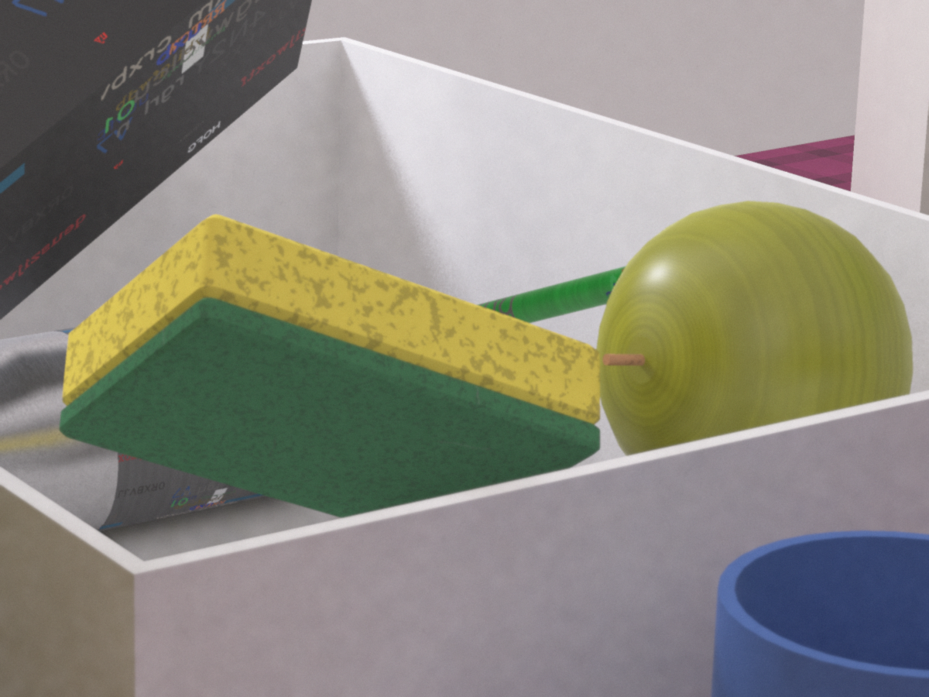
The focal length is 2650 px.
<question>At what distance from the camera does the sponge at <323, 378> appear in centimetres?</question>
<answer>about 54.0 centimeters</answer>
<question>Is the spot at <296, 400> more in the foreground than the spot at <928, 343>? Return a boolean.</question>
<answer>true</answer>
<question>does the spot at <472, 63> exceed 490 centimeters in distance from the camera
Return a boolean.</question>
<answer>false</answer>
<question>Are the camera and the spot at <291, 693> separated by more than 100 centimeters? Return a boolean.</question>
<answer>false</answer>
